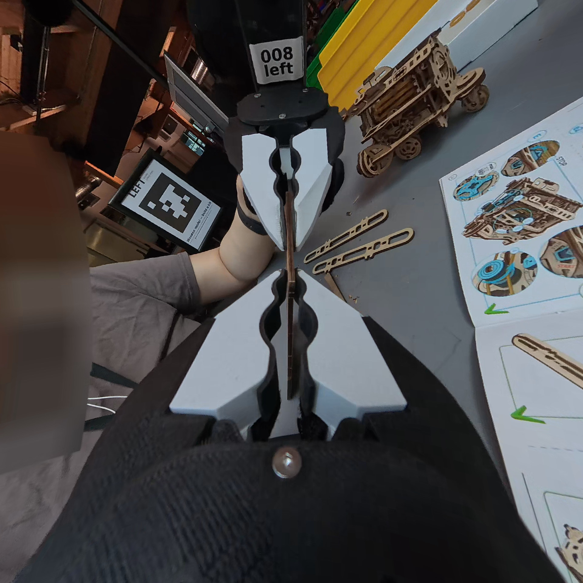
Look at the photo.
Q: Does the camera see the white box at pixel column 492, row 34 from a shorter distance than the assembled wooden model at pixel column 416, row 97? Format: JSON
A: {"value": false}
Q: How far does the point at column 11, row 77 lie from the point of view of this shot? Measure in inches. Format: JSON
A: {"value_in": 128.3}
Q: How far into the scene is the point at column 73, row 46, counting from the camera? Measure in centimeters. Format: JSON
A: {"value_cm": 374.7}
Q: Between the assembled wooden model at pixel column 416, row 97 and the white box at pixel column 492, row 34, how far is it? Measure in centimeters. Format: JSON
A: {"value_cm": 14.6}
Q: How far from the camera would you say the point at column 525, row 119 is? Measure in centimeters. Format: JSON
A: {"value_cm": 19.1}
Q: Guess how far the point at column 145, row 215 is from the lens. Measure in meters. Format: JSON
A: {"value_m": 0.802}
